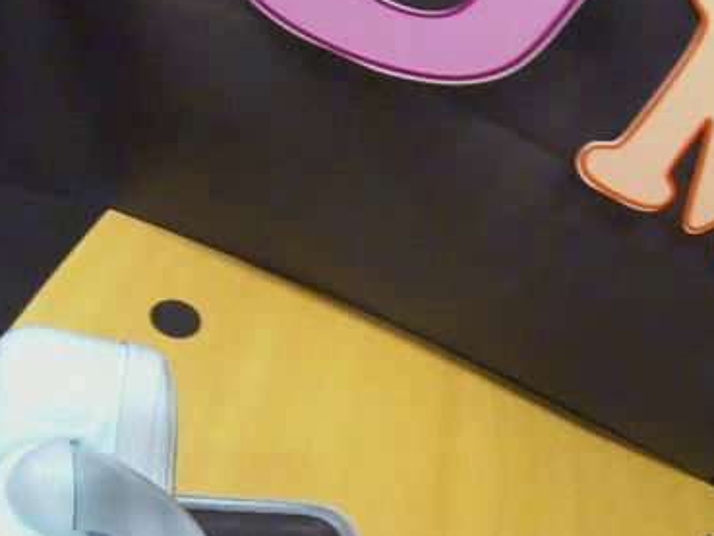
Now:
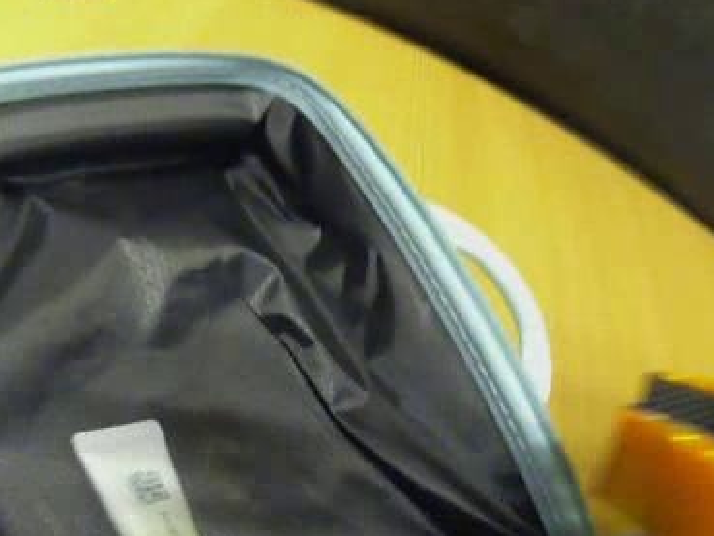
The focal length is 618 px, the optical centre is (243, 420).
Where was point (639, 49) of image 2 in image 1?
[593, 337]
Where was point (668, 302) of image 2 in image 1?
[595, 535]
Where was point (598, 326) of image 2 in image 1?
out of view
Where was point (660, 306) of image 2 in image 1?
out of view
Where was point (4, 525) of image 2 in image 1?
out of view
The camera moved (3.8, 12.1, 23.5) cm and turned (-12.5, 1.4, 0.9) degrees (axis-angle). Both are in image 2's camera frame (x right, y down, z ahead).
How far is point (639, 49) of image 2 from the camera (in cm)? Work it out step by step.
In image 1: (593, 337)
Lens distortion: too large to triangulate
Estimated depth ≈ 36.7 cm
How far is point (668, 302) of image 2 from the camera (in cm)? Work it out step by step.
In image 1: (595, 535)
Lens distortion: too large to triangulate
Estimated depth ≈ 43.7 cm
